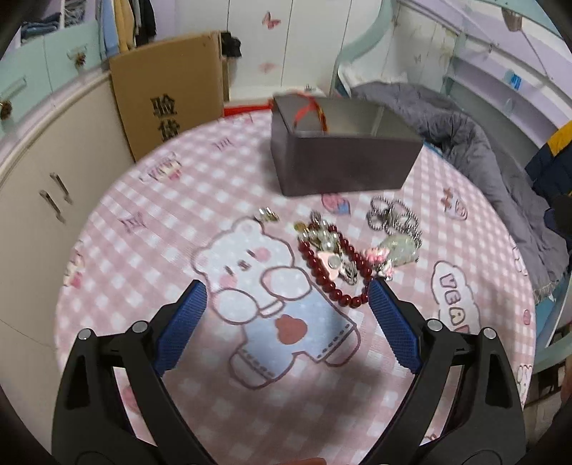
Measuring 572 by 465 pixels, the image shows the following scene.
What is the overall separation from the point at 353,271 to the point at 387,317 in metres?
0.075

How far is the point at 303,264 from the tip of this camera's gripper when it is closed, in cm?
3.5

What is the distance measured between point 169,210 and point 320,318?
0.158 meters

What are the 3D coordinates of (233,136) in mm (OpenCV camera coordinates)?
(-71, -110, 267)

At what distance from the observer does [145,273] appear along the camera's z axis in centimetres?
14.3

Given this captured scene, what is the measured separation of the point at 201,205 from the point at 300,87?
4.832 feet

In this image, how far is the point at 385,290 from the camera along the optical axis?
9.6cm

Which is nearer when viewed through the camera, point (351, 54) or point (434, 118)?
point (434, 118)

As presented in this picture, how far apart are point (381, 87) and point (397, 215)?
1369mm

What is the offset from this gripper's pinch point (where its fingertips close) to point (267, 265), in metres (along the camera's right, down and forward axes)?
(-0.015, -0.002, 0.031)

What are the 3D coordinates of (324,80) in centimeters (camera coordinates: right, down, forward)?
(26.9, -103.2, 137.8)

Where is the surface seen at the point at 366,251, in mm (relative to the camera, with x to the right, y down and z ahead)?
(64, 24, 170)

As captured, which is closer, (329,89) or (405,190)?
(405,190)

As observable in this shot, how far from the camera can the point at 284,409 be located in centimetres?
9.7

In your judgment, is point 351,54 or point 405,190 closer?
point 405,190

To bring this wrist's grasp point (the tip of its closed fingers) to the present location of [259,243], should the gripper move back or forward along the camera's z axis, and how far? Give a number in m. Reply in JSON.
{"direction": "forward", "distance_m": 0.042}

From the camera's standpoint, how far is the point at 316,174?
19.0 centimetres

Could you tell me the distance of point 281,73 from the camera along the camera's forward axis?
1.292 metres

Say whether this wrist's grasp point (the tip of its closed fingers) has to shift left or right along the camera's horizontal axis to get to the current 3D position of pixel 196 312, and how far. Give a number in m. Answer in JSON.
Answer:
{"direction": "left", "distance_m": 0.046}

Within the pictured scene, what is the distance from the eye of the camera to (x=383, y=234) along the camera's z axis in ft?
0.619

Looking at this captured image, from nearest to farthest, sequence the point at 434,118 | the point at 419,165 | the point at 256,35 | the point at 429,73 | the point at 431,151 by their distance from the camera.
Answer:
the point at 419,165
the point at 431,151
the point at 434,118
the point at 256,35
the point at 429,73

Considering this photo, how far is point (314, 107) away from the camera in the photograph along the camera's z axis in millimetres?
224

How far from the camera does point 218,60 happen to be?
0.680 meters

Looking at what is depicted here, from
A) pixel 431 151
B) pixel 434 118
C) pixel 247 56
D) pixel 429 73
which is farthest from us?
pixel 429 73

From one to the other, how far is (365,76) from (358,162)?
61.57 inches

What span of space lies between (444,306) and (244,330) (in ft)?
0.538

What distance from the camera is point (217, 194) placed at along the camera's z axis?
20.1cm
